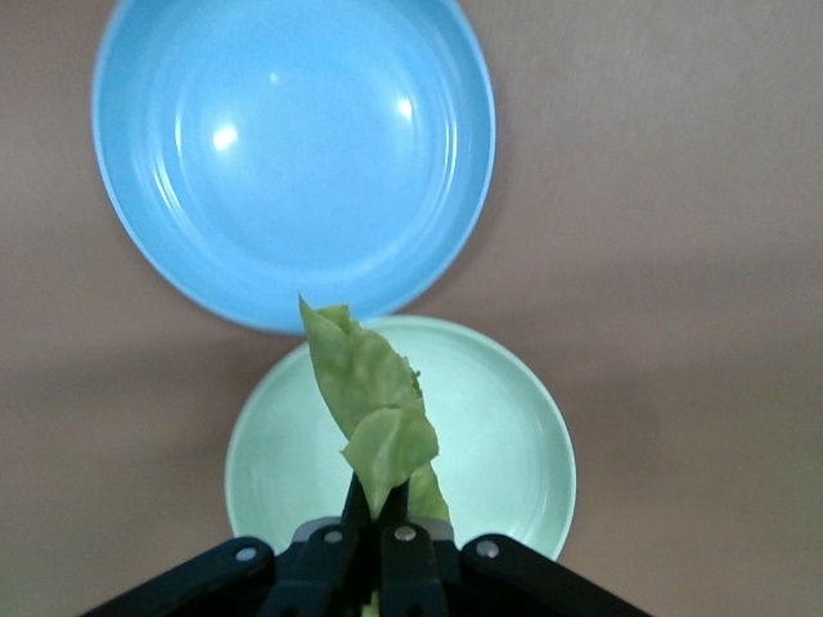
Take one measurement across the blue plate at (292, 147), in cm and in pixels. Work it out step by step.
True size ≈ 21.3 cm
Edges: (100, 166), (491, 166)
Size in pixels = 491 - 100 = 391 px
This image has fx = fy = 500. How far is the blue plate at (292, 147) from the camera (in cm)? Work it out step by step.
Depth = focal length · true size / size in pixels = 500 · 21.3 / 391 = 27.2 cm
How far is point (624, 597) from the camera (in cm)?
34.4
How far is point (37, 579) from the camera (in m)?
0.347
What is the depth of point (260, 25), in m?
0.267
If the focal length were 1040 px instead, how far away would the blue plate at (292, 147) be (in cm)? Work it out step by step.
Depth = focal length · true size / size in pixels = 1040 · 21.3 / 391 = 56.7 cm
